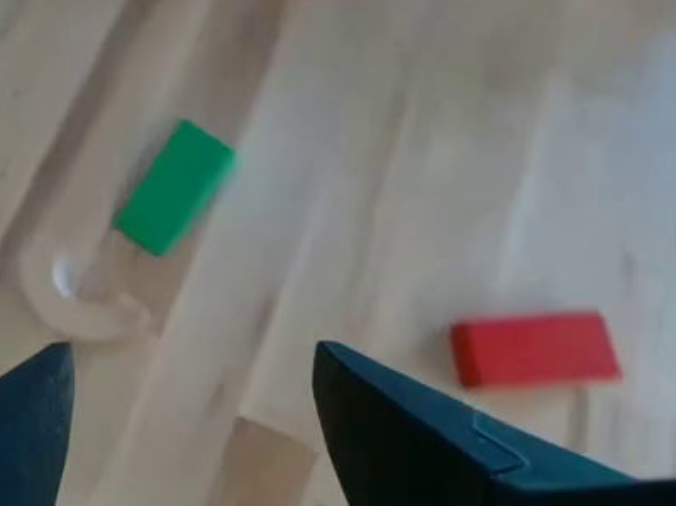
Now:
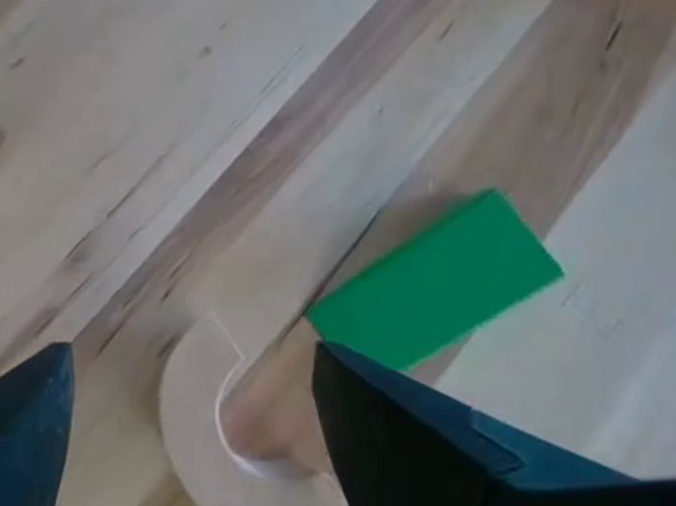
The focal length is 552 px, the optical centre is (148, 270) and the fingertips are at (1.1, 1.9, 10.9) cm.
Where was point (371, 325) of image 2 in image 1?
[149, 217]
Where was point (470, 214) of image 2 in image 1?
[178, 139]
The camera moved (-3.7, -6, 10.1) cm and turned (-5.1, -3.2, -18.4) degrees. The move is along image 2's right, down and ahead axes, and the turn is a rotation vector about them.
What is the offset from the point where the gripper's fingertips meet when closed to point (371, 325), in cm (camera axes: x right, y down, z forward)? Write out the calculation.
Match in image 1: (149, 217)
Lens distortion: small
Without the rotation = (149, 217) rotated by (5.1, 3.2, 18.4) degrees = (204, 176)
Disparity in x = 204 - 371 = -167 px
Pixels from centre = 204 - 148 = 56 px
Depth = (focal length · move right - pixels from centre · move ahead) / disparity = (552 · (-3.7) - 56 · 10.1) / (-167) = (-2042.4 - 565.6) / (-167) = -2608 / (-167) = 15.6 cm
Right of the camera = (x - centre x) · depth / focal length = (371 - 148) · 15.6 / 552 = 6.3 cm
Down from the camera = (y - centre y) · depth / focal length = (325 - 270) · 15.6 / 552 = 1.6 cm
Offset = (right, down, depth) - fingertips = (6.3, 1.6, 15.6) - (1.1, 1.9, 10.9) = (5.2, -0.3, 4.7) cm
Is that point where the fingertips would close? no
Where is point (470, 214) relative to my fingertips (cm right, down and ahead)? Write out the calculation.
Match in image 1: (178, 139)
Lens distortion: small
Without the rotation = (178, 139) rotated by (5.1, 3.2, 18.4) degrees = (259, 107)
Disparity in x = 259 - 470 = -211 px
Pixels from centre = 259 - 148 = 111 px
Depth = (focal length · move right - pixels from centre · move ahead) / disparity = (552 · (-3.7) - 111 · 10.1) / (-211) = (-2042.4 - 1121.1) / (-211) = -3163.5 / (-211) = 15.0 cm
Right of the camera = (x - centre x) · depth / focal length = (470 - 148) · 15.0 / 552 = 8.8 cm
Down from the camera = (y - centre y) · depth / focal length = (214 - 270) · 15.0 / 552 = -1.5 cm
Offset = (right, down, depth) - fingertips = (8.8, -1.5, 15.0) - (1.1, 1.9, 10.9) = (7.7, -3.4, 4.1) cm
Is that point where the fingertips would close? no
